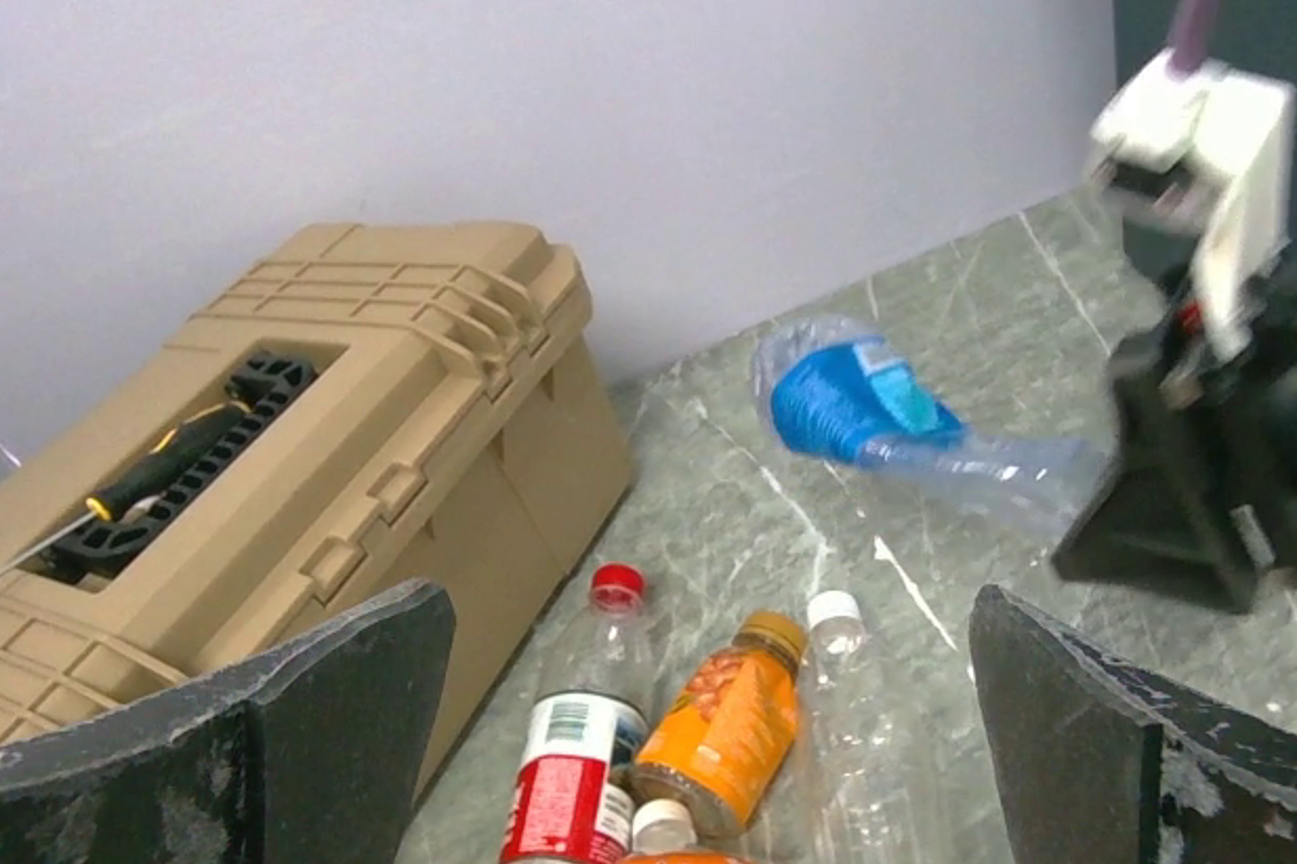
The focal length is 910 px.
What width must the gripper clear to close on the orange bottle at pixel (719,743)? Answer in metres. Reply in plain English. The orange bottle at pixel (719,743) has a width of 0.062 m.
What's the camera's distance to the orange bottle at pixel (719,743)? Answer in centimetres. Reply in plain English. The orange bottle at pixel (719,743) lies at roughly 43.8 cm from the camera.
